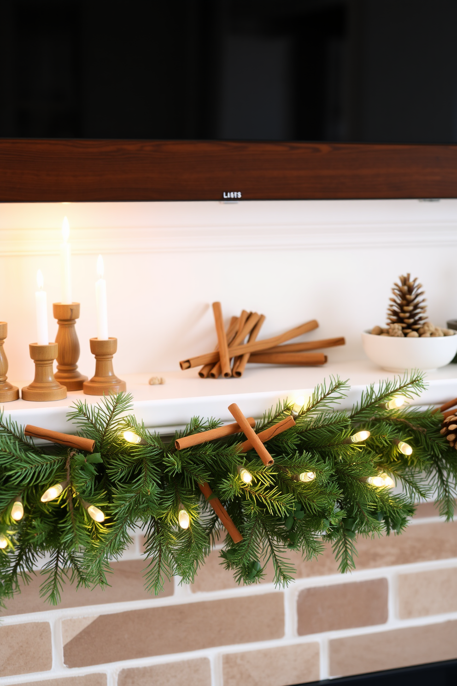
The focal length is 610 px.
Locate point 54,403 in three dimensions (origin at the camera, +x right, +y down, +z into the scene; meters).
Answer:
(-0.25, 0.09, 0.88)

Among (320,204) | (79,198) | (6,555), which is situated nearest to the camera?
(6,555)

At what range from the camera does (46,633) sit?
1.09 m

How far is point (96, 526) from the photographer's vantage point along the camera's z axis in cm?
79

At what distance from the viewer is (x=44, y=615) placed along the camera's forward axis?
1.08 m

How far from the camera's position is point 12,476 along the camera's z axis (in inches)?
31.3

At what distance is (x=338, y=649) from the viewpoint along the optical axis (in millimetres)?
1229

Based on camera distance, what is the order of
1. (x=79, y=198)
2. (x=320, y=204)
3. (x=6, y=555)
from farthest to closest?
(x=320, y=204) → (x=79, y=198) → (x=6, y=555)

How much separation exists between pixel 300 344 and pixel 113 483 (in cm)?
44

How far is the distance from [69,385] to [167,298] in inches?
9.7

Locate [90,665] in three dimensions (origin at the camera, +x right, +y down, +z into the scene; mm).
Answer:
(-249, 582, 1108)

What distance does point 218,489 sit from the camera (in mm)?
845

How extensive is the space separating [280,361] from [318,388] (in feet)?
0.67

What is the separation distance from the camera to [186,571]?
811 millimetres

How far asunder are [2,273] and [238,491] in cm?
53

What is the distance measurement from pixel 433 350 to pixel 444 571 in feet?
1.76

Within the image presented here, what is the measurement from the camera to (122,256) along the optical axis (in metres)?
1.06

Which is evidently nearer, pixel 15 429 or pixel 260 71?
pixel 15 429

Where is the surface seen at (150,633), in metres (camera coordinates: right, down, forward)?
(-0.14, 0.53, 1.13)

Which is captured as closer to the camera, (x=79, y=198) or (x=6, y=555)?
(x=6, y=555)

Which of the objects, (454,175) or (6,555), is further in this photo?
(454,175)

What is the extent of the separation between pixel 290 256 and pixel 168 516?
21.3 inches

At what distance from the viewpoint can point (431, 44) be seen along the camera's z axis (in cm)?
108
